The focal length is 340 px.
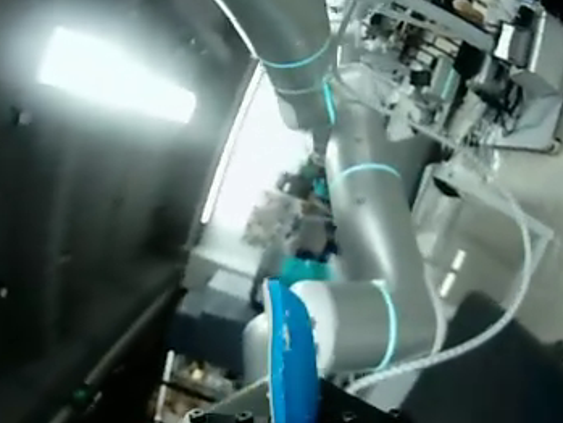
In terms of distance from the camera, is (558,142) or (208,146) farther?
(208,146)

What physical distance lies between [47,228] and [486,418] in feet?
11.055

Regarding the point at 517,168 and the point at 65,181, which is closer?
the point at 517,168

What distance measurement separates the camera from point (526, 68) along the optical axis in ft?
4.052

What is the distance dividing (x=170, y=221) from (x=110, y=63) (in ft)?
12.075

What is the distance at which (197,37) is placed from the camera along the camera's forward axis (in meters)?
3.446

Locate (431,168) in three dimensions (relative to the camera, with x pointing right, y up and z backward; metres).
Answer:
(0.524, 0.163, -1.120)

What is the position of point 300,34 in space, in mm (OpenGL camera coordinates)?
(18, 185, -322)

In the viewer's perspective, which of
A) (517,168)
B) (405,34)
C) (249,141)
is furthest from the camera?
(249,141)

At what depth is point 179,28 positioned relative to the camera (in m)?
3.089

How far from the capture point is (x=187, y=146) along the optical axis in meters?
4.903

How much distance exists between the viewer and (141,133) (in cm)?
370.2

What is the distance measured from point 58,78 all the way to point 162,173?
10.585 ft

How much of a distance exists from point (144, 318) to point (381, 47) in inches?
191.92

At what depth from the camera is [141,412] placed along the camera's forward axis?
336.4 centimetres

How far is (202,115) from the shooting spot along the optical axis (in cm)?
472.6

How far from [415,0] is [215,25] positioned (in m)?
2.782

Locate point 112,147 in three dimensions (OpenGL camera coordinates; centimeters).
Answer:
(-178.2, 72.3, -326.8)

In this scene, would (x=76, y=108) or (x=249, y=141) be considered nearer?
(x=76, y=108)

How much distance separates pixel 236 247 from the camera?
5.090 metres

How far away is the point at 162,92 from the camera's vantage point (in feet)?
8.439

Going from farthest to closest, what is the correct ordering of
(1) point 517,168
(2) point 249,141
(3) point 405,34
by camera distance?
(2) point 249,141 > (3) point 405,34 > (1) point 517,168

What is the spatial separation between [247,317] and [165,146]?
10.717ft
